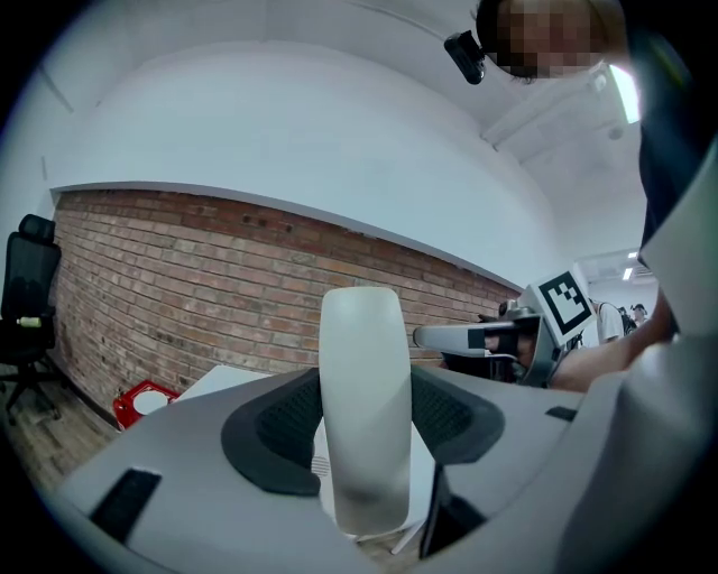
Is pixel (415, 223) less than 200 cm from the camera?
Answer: Yep
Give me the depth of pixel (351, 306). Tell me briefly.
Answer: Pixel (351, 306) has a depth from the camera of 9.2 cm.
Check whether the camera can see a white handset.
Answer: Yep
